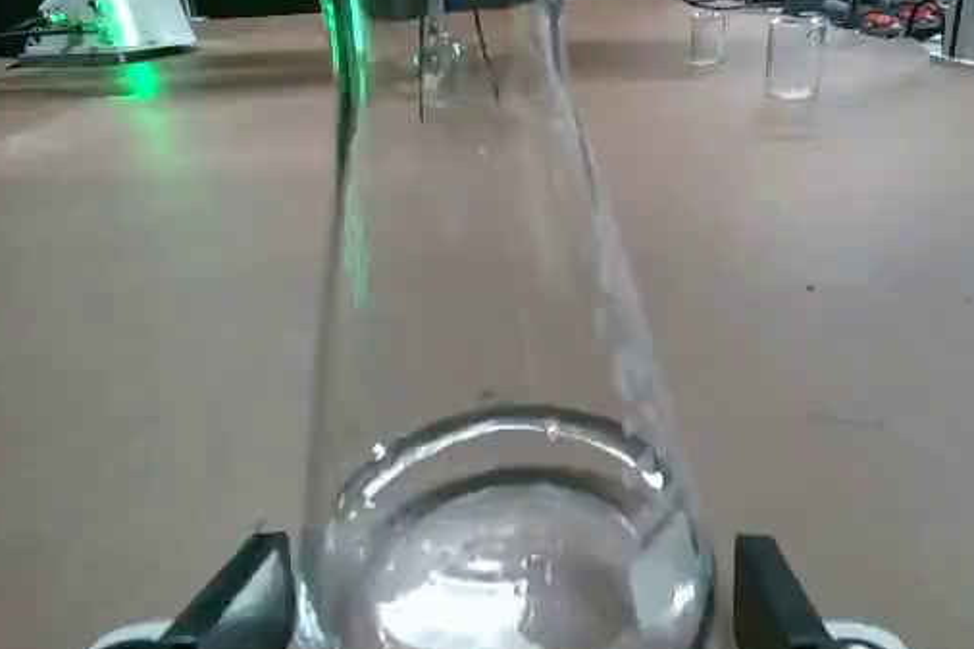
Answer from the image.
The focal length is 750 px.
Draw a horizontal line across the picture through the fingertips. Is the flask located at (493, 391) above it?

Yes.

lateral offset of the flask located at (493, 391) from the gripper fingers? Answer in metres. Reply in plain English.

The lateral offset of the flask located at (493, 391) from the gripper fingertips is 0.010 metres left.

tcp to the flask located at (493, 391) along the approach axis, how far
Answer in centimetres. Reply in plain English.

Ignoring sideways offset, the flask located at (493, 391) is ahead of the fingertips along the gripper's pointing direction by 4.6 centimetres.

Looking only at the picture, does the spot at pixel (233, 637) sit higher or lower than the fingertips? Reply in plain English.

In the picture, the spot at pixel (233, 637) appears lower than the fingertips.

